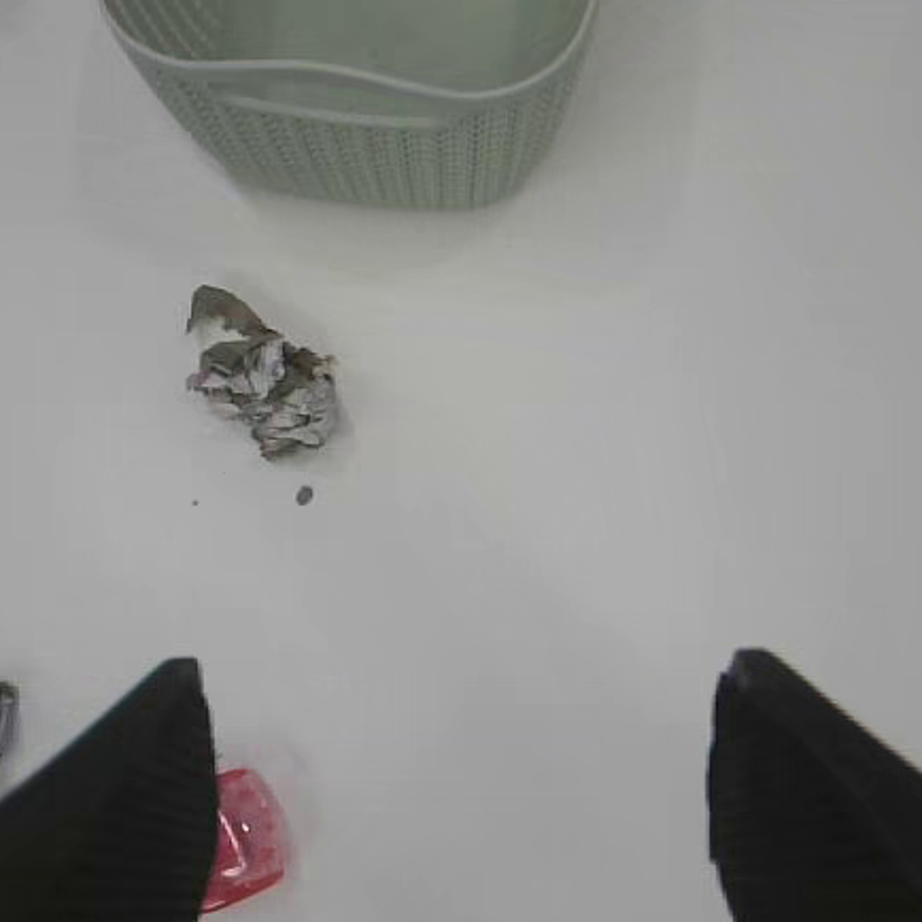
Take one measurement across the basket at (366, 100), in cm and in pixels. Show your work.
Physical span ≈ 12.5 cm
Edges: (164, 101), (566, 101)
Apparent span = 566 - 164 = 402 px
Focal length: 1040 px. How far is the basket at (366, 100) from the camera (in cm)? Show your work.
Distance from the camera = focal length × physical span / apparent span = 1040 × 12.5 / 402 = 32.3 cm
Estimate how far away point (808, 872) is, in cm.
9.2
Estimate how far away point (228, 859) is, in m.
0.315
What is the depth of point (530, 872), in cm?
32.6
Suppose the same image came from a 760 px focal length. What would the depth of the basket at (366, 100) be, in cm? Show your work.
Distance from the camera = focal length × physical span / apparent span = 760 × 12.5 / 402 = 23.6 cm
